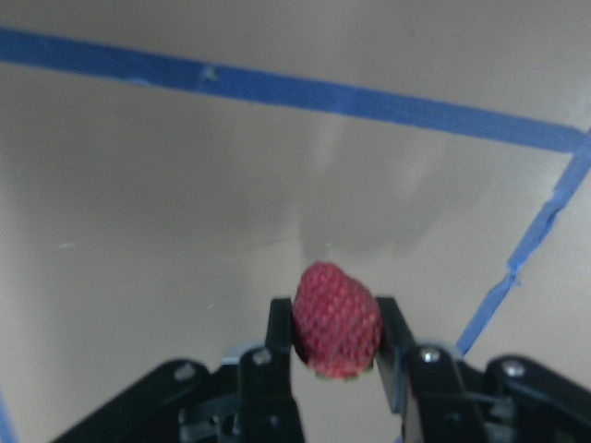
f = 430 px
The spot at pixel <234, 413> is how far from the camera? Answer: 8.3 cm.
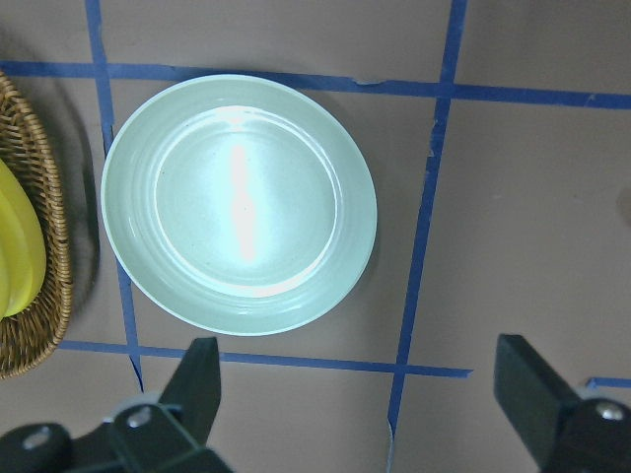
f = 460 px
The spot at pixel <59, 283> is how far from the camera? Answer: 34.2 cm.
